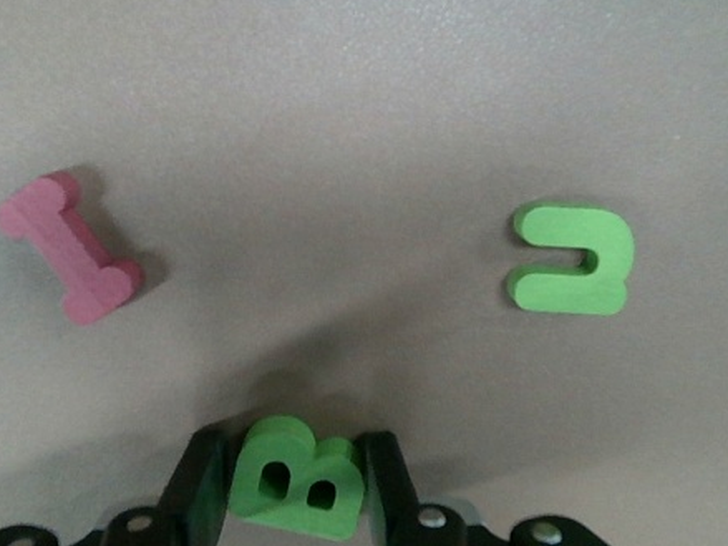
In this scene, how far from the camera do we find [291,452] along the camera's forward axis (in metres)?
0.15

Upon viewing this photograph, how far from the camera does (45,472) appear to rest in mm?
159

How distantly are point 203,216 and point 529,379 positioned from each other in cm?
8.4

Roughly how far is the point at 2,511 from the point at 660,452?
0.537 ft

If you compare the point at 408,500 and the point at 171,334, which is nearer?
the point at 408,500

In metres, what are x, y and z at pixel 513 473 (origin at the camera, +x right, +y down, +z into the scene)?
(0.036, 0.048, 0.160)

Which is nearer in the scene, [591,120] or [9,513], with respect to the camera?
[591,120]

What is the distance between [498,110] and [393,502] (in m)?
0.08

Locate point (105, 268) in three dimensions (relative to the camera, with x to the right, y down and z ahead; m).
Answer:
(-0.056, -0.001, 0.136)

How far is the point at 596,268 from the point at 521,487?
0.06m

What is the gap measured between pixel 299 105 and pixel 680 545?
0.14 metres

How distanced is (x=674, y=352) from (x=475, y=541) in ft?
0.22

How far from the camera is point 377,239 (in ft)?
0.47

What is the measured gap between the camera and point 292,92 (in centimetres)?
13.4

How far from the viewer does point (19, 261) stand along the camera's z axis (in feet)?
0.47

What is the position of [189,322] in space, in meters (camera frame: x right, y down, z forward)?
(-0.040, 0.011, 0.148)

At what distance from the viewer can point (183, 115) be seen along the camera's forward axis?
135 mm

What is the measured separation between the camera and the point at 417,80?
0.438 feet

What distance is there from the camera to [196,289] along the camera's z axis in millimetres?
146

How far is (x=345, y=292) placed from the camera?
147 mm
